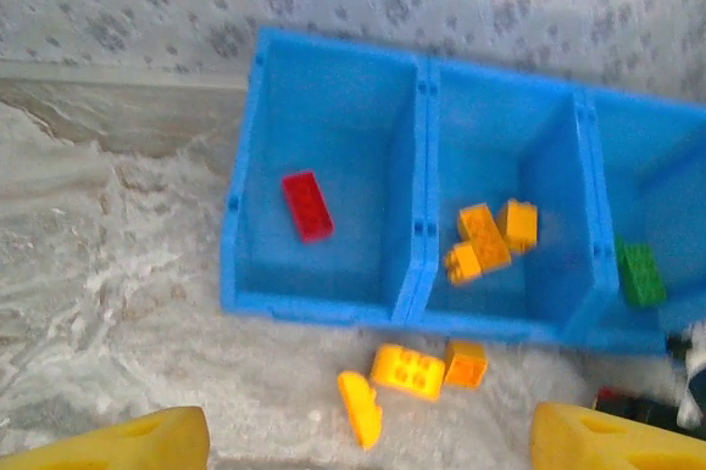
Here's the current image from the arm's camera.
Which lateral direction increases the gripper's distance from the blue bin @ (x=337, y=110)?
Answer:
right
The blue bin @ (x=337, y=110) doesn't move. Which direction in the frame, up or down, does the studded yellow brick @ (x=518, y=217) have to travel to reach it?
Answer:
up
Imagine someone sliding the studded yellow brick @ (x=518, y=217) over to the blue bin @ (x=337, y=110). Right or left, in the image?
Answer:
left
